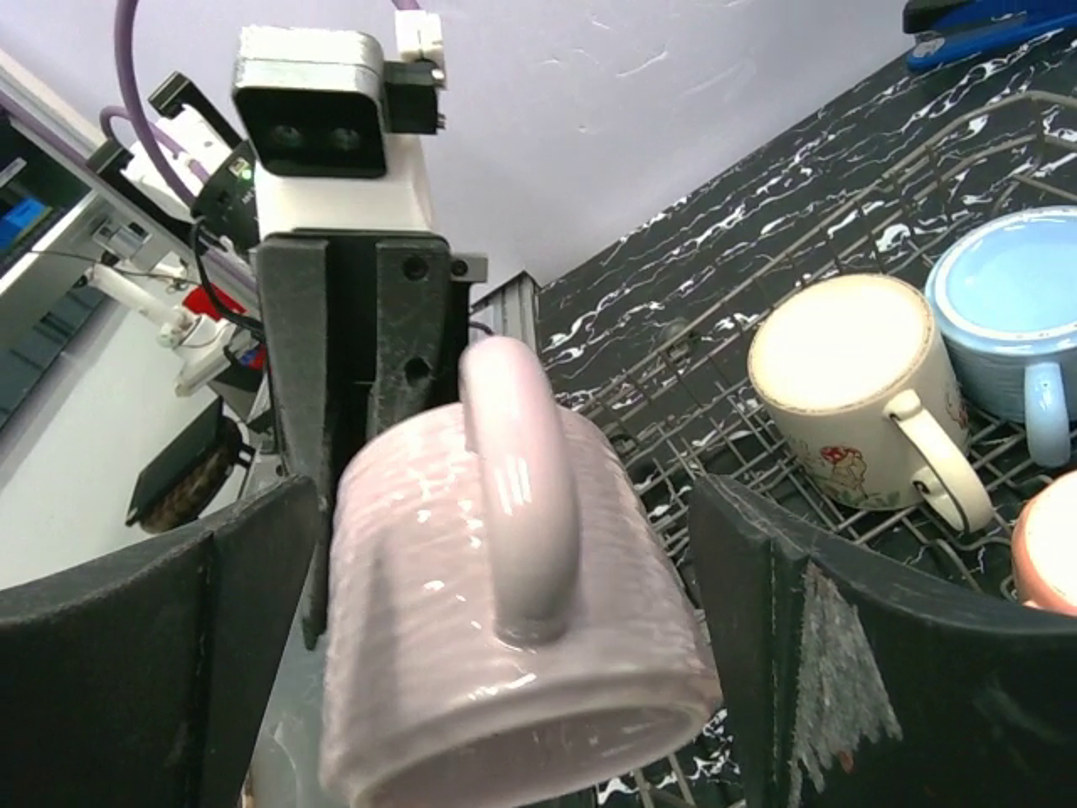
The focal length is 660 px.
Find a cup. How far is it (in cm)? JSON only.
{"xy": [850, 374], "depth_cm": 35.2}
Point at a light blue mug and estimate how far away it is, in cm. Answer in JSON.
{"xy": [1000, 290], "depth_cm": 35.5}
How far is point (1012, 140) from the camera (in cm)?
54.0
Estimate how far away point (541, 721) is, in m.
0.13
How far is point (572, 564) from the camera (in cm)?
12.8
